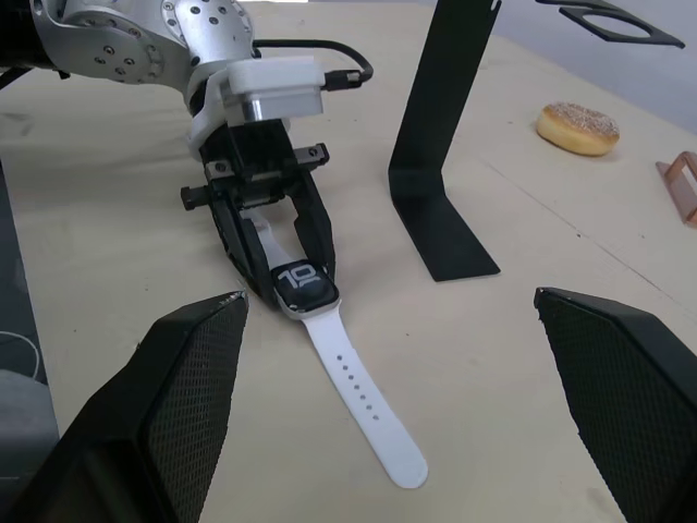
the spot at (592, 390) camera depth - 8 centimeters
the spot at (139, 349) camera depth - 7 centimeters
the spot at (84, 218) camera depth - 29 centimeters
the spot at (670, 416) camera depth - 6 centimeters
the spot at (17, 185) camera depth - 30 centimeters
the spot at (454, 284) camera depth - 30 centimeters
